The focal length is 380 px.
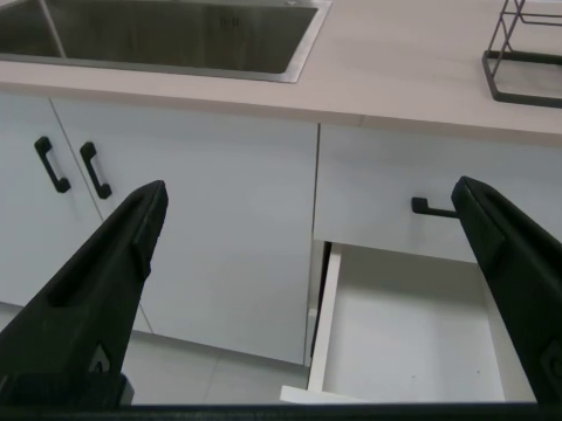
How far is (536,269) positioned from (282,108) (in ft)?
1.325

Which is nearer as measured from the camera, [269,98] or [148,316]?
[269,98]

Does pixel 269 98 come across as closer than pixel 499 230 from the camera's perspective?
No

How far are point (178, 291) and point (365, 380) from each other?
401 millimetres

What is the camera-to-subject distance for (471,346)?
672 mm

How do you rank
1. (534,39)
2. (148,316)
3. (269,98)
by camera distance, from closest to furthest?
(269,98) → (534,39) → (148,316)

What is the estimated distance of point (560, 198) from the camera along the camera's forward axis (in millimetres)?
486

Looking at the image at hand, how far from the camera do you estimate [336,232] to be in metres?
0.600

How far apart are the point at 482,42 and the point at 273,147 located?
41.9 cm

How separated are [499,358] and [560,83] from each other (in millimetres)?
444

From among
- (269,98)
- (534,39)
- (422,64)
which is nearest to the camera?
(269,98)

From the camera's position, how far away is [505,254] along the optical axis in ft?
0.346

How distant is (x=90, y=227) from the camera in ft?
2.347

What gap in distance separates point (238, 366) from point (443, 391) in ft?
1.731

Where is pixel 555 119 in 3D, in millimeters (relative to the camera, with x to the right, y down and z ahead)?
(316, -104, 442)

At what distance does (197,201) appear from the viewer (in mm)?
615

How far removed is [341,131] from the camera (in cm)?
48.6

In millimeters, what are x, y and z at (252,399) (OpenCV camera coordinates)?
(-72, 462, 935)

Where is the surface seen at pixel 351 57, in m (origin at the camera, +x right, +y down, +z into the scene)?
(0.107, -0.233, 0.593)

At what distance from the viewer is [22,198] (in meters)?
0.703

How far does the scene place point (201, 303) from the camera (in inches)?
31.58

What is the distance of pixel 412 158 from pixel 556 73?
0.253m
